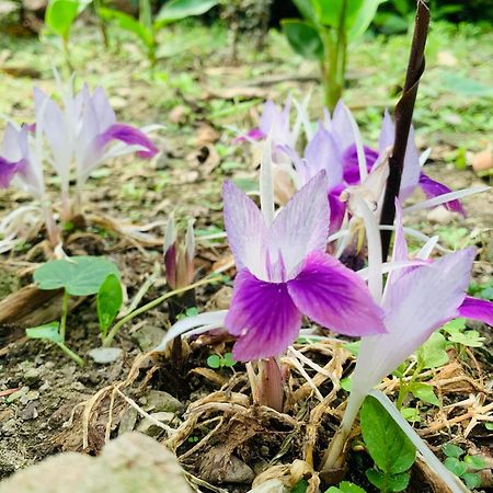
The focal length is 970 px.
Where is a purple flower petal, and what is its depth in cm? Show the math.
Position in the image: (413, 314)
Edges: (353, 388), (469, 249)
Size in the image = sqrt((469 - 353)^2 + (388 - 249)^2) = 181 px
Actual size ≈ 5.1 cm
Depth = focal length * actual size / size in the image = 970 * 5.1 / 181 = 27.3 cm
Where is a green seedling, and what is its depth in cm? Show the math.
Position in the image: (71, 286)
Edges: (46, 340), (87, 256)
Size in the image = sqrt((87 - 46)^2 + (340 - 256)^2) = 93 px
Actual size ≈ 3.6 cm
Depth = focal length * actual size / size in the image = 970 * 3.6 / 93 = 37.5 cm
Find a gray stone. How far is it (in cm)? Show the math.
Position in the image: (152, 425)
Edges: (137, 431), (173, 413)
Size in the image = sqrt((173 - 137)^2 + (431 - 413)^2) = 40 px
Actual size ≈ 1.3 cm
Depth = focal length * actual size / size in the image = 970 * 1.3 / 40 = 31.5 cm
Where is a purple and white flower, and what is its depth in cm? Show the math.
Position in the image: (289, 274)
Edges: (230, 182), (296, 337)
Size in the image = sqrt((296 - 230)^2 + (337 - 182)^2) = 168 px
Actual size ≈ 4.7 cm
Depth = focal length * actual size / size in the image = 970 * 4.7 / 168 = 27.1 cm
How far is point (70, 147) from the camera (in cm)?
42.4
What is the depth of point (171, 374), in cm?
34.5
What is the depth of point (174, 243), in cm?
36.1
